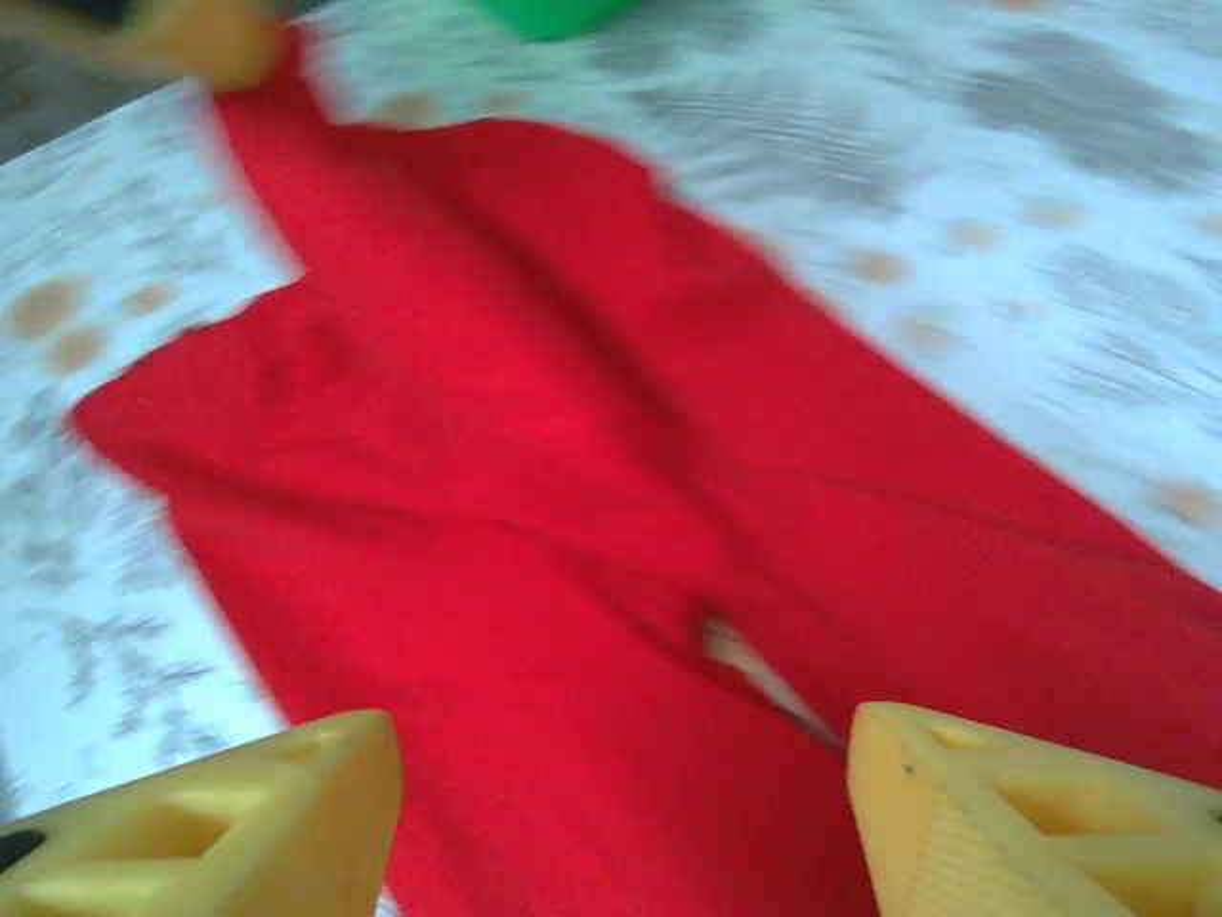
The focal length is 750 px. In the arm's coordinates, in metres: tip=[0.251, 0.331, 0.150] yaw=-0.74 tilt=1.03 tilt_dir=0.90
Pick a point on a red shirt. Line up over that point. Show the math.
Red shirt: pixel (571, 499)
Spot straight below the gripper: (679, 851)
Error right in the image ≈ -0.029 m
Error up in the image ≈ 0.107 m
Image right, in the arm's axes = (cos(yaw), sin(yaw)) = (cos(-0.74), sin(-0.74)) = (0.738, -0.674)
Image up, in the arm's axes = (-sin(yaw), cos(yaw)) = (0.674, 0.738)
Move = error right · image right + error up · image up = -0.029 · (0.738, -0.674) + 0.107 · (0.674, 0.738) = (0.051, 0.099) m
Goal = tip + move = (0.251, 0.331) + (0.051, 0.099) = (0.302, 0.430) m
Length of the move = √(0.051² + 0.099²) = 0.111 m
Lined up to begin with (within 0.02 m)? 0.111 ≥ 0.02, so no
